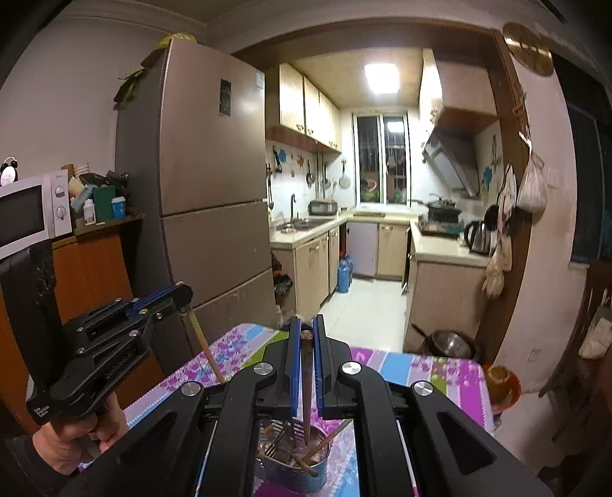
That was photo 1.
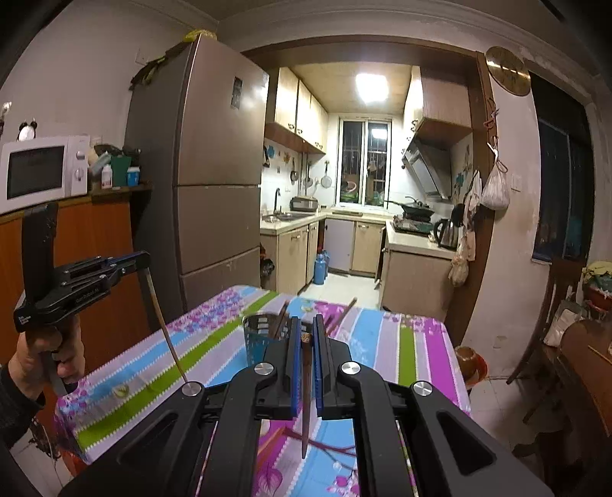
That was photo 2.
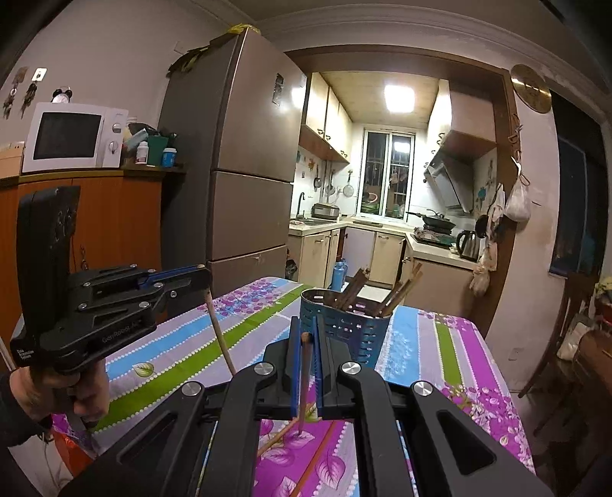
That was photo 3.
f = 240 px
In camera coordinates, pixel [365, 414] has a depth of 0.05 m.
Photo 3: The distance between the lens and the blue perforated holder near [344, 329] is 0.35 m.
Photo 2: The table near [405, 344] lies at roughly 0.55 m from the camera.
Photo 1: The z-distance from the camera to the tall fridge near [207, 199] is 0.79 m.
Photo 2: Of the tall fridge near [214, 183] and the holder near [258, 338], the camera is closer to the holder.
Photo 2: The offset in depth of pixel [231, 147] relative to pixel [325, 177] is -2.35 m.
